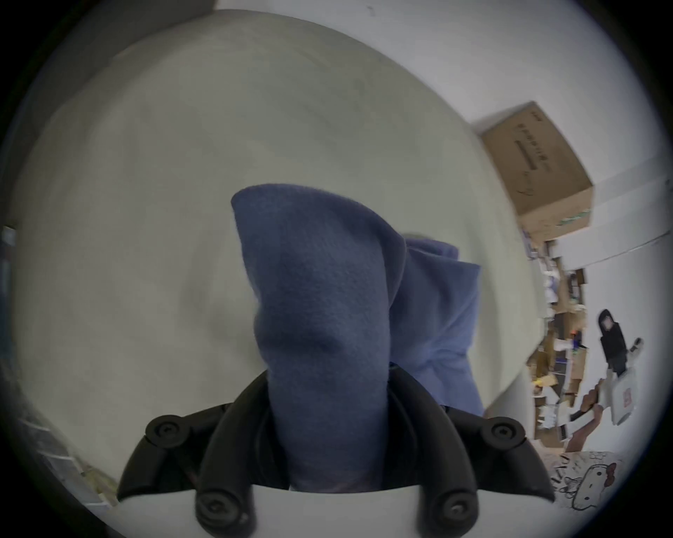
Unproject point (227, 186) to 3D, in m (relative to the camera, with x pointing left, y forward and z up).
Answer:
(0.083, 0.128, 0.063)

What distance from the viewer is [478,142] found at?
2.265ft

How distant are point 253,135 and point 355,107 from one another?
0.579 feet

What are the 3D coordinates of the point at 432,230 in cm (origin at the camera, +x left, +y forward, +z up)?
(-12.2, 23.3, 5.0)

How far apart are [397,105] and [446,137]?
178 millimetres

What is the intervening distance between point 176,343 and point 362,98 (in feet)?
1.288

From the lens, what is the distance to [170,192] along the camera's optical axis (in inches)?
4.19

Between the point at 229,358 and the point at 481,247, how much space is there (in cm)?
40.9

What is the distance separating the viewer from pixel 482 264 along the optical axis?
0.296 meters

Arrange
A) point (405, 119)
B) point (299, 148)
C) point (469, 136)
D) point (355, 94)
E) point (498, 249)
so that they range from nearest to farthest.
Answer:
point (299, 148) → point (355, 94) → point (405, 119) → point (498, 249) → point (469, 136)

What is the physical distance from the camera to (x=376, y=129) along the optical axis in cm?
23.6

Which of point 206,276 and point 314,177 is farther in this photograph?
point 314,177

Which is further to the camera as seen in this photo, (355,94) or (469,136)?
(469,136)

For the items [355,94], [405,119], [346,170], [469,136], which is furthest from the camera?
[469,136]

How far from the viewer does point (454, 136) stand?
445 millimetres

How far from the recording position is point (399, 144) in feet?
0.831

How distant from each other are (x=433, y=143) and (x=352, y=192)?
30.2 centimetres

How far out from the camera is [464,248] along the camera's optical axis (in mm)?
271

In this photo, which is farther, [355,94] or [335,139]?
[355,94]

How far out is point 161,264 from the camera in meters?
0.097

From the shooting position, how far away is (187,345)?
0.313 ft

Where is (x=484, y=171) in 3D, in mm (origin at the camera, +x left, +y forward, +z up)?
(-514, 513, 345)

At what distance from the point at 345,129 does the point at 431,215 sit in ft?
0.517
